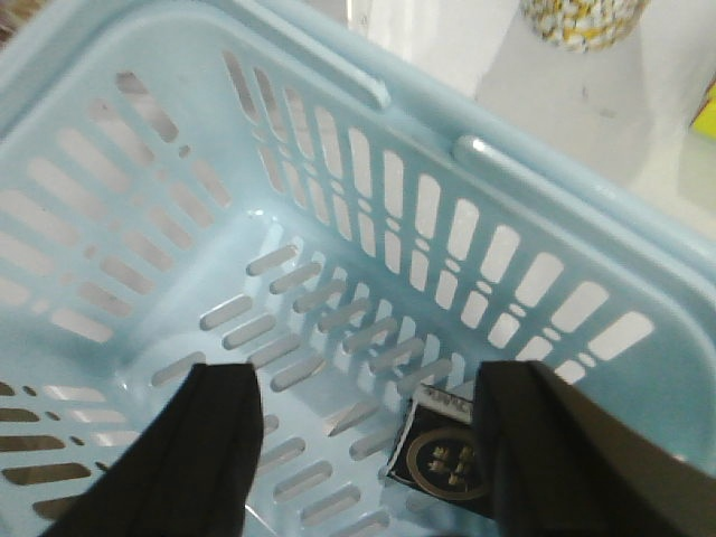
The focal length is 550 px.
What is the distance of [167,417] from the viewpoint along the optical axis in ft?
0.310

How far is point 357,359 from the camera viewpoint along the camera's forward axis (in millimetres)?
352

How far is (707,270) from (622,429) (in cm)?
11.4

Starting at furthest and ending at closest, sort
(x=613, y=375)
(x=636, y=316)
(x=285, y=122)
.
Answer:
1. (x=285, y=122)
2. (x=613, y=375)
3. (x=636, y=316)

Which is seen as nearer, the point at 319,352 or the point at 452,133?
the point at 452,133

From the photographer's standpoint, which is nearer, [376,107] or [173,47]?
[376,107]

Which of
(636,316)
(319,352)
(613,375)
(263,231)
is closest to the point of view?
(636,316)

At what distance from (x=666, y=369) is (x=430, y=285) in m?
0.137

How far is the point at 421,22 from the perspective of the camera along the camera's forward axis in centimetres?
44.6

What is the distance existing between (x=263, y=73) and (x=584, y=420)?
0.210 metres

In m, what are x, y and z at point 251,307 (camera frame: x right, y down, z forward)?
(-0.070, 0.035, 0.371)

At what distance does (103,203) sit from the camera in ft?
0.958

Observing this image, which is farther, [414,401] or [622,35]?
[622,35]

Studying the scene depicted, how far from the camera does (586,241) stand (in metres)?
0.193

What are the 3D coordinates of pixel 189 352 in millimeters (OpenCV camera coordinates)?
(-109, 64, 365)

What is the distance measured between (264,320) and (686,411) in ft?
0.809

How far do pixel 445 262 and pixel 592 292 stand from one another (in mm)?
84

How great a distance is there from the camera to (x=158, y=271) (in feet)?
1.166

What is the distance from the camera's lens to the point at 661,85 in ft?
1.324

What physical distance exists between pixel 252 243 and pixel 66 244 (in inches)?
4.90

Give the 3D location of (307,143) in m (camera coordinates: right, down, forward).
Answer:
(-0.024, -0.057, 0.279)

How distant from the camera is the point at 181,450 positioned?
0.284 ft

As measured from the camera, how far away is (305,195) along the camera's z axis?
0.342 meters
